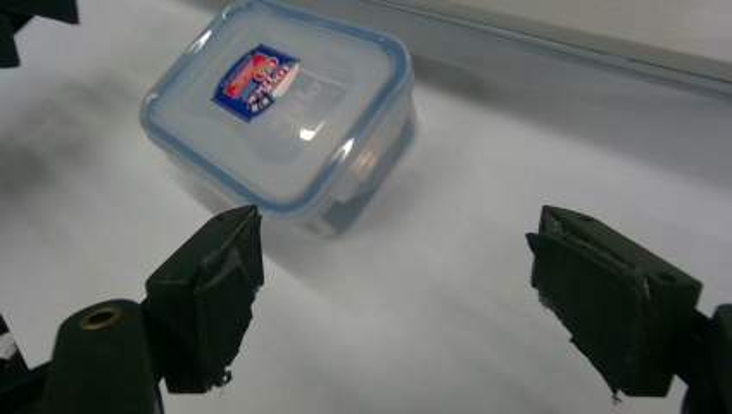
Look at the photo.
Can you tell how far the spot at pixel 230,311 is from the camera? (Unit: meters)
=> 0.075 m
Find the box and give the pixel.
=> 280,107
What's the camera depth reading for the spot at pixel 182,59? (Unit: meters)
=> 0.196 m
